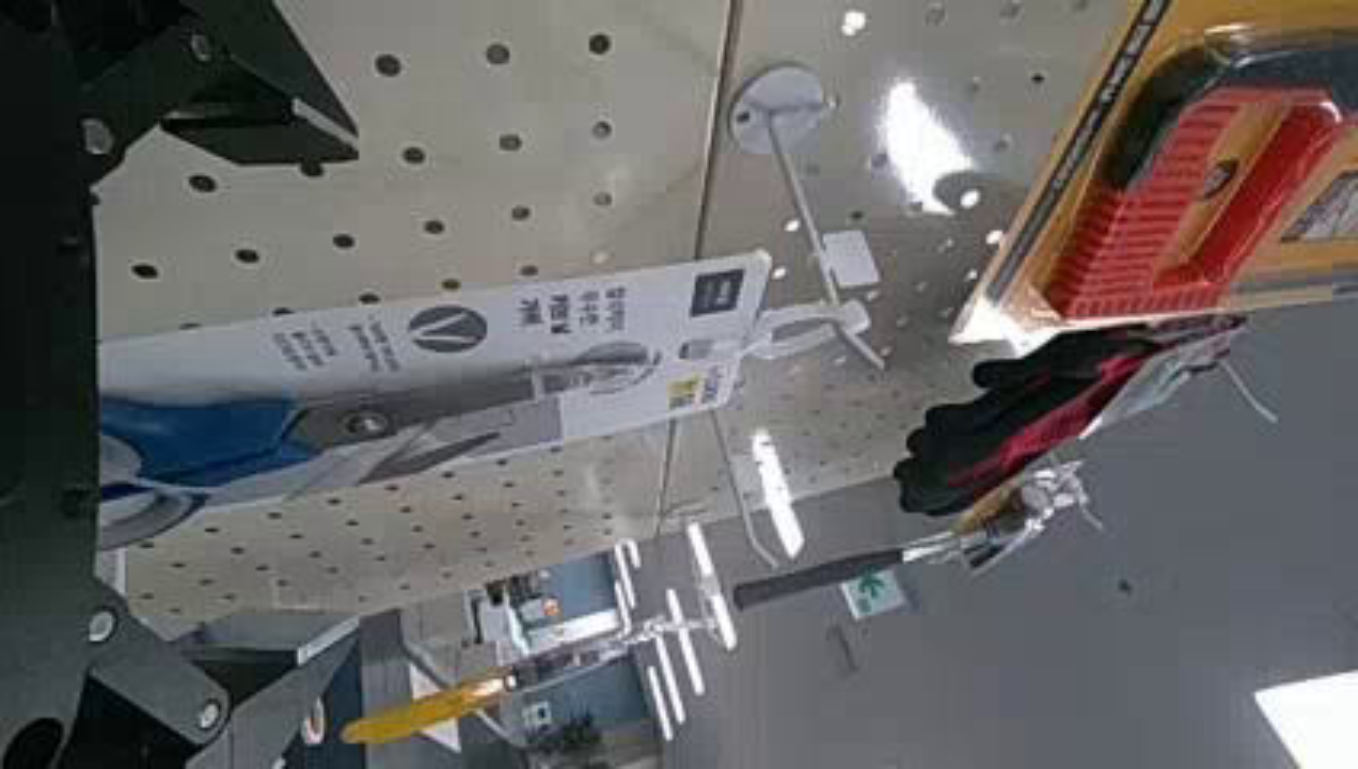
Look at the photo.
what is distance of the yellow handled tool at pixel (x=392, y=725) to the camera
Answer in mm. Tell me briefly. 420 millimetres.
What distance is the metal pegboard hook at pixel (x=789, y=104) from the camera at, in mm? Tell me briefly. Looks like 234 millimetres.
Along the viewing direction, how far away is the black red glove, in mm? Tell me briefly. Roughly 365 millimetres from the viewpoint.
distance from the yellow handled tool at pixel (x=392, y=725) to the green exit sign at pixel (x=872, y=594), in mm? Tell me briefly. Estimated: 2610 millimetres.
